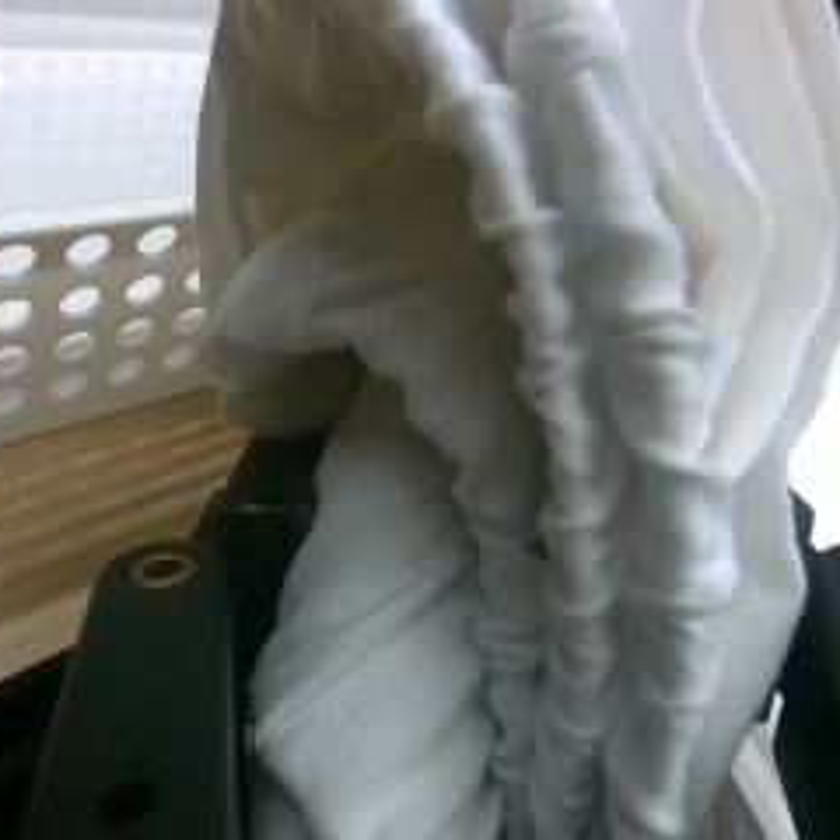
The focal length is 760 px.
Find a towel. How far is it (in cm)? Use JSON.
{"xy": [537, 187], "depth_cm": 5.7}
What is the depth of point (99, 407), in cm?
20.3
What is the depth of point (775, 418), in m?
0.062
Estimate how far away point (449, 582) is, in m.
0.072
